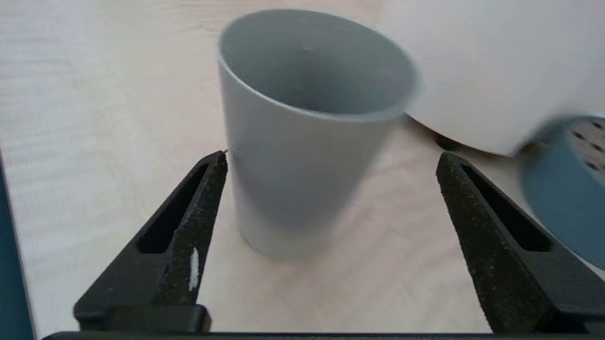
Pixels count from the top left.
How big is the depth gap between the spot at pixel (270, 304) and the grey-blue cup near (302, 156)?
approx. 1.9 inches
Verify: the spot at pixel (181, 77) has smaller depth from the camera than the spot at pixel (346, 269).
no
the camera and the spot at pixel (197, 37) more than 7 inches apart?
yes
